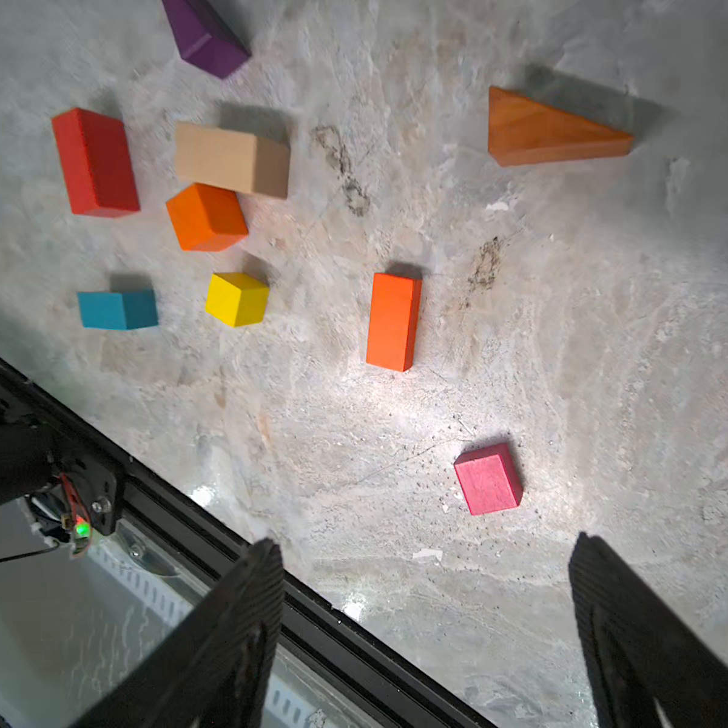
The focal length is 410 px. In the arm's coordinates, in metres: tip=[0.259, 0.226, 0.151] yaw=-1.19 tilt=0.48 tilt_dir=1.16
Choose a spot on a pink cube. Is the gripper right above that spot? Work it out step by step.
Pink cube: at (489, 480)
Where the gripper would land: (508, 424)
Offset right in the picture ≈ -0.008 m
Offset up in the picture ≈ -0.028 m
Picture right, in the arm's axes = (cos(yaw), sin(yaw)) = (cos(-1.19), sin(-1.19)) = (0.372, -0.928)
Picture up, in the arm's axes = (-sin(yaw), cos(yaw)) = (0.928, 0.372)
Move = offset right · picture right + offset up · picture up = -0.008 · (0.372, -0.928) + (-0.028) · (0.928, 0.372) = (-0.029, -0.003) m
New position = tip + move = (0.259, 0.226) + (-0.029, -0.003) = (0.230, 0.223) m
Length of the move = √((-0.029)² + (-0.003)²) = 0.029 m
Lined up (within 0.02 m)? 0.029 ≥ 0.02, so no
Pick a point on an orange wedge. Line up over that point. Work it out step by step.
Orange wedge: at (546, 129)
Where the gripper would land: (508, 424)
Offset right in the picture ≈ 0.015 m
Offset up in the picture ≈ 0.133 m
Picture right, in the arm's axes = (cos(yaw), sin(yaw)) = (cos(-1.19), sin(-1.19)) = (0.372, -0.928)
Picture up, in the arm's axes = (-sin(yaw), cos(yaw)) = (0.928, 0.372)
Move = offset right · picture right + offset up · picture up = 0.015 · (0.372, -0.928) + 0.133 · (0.928, 0.372) = (0.129, 0.036) m
New position = tip + move = (0.259, 0.226) + (0.129, 0.036) = (0.388, 0.262) m
Length of the move = √(0.129² + 0.036²) = 0.134 m
Already lined up (within 0.02 m)? 0.134 ≥ 0.02, so no
